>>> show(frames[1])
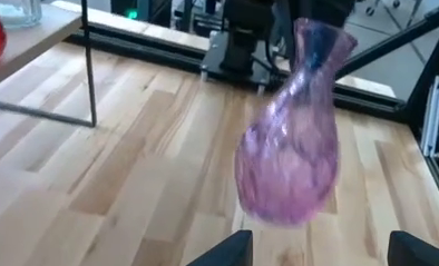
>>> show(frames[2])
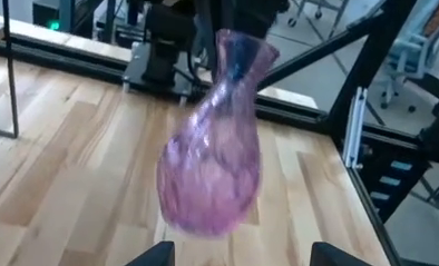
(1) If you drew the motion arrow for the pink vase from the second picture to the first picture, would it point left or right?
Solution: right
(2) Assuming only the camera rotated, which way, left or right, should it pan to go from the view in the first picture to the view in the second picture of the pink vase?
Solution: right
